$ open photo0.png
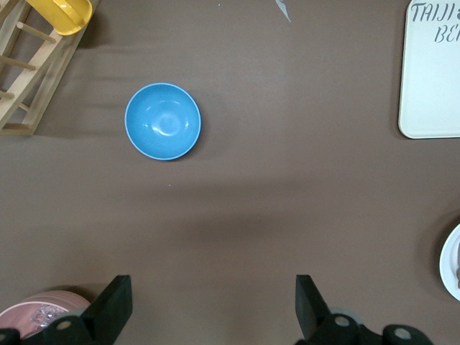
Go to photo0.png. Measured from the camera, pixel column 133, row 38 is 0.518m away.
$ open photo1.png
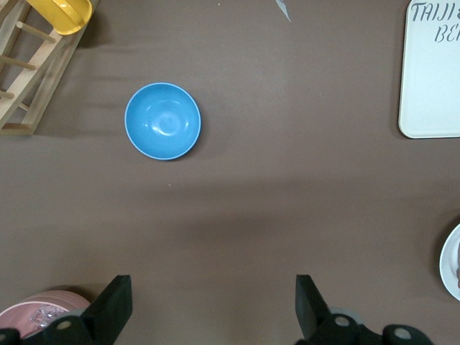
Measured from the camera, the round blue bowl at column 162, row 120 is 0.535m away.
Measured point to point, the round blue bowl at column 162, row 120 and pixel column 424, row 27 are 0.528m apart.
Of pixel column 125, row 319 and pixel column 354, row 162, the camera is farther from pixel column 354, row 162.
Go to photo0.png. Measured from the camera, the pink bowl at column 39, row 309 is 0.592m away.
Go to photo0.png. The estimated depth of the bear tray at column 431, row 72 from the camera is 0.534m.
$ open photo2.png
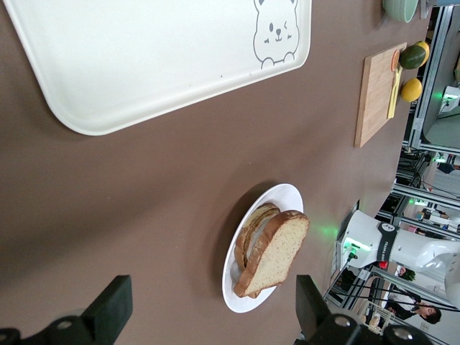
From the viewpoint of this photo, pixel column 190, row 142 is 0.320m away.
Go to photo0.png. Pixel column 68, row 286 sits 0.603m from the camera.
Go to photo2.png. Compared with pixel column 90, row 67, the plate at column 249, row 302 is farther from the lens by 0.248m.
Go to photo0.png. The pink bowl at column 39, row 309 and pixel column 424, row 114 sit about 0.893m from each other.
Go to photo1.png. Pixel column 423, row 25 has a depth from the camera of 0.522m.
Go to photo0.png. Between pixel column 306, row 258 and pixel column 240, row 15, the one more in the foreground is pixel column 240, row 15.
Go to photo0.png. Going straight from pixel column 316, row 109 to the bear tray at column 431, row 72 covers 0.234m.
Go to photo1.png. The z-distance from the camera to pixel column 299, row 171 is 0.563m.
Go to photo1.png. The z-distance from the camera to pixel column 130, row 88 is 0.533m.
